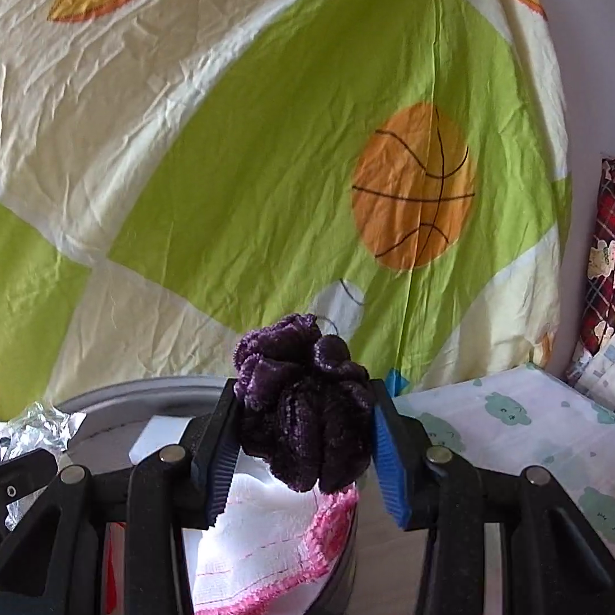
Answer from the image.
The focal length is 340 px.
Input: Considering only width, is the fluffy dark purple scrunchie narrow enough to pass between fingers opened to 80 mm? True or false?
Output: True
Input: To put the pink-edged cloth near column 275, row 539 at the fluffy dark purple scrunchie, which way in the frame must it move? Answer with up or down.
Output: Up
